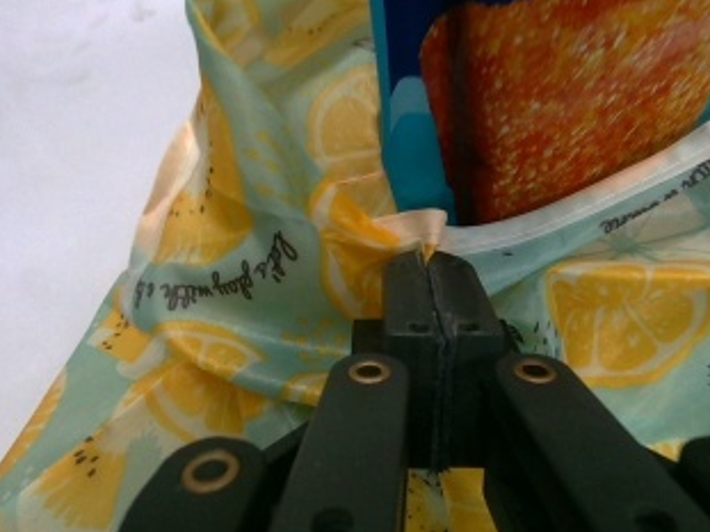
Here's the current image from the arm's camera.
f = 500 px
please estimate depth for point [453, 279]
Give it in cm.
It's 9.3 cm away.
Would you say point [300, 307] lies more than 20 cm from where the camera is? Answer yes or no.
No
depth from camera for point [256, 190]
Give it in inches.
I'd estimate 4.1 in.
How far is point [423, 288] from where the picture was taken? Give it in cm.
I'd say 9.1 cm.
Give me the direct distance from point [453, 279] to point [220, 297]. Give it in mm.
Close to 55 mm.
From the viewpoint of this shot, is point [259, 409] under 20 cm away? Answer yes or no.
Yes
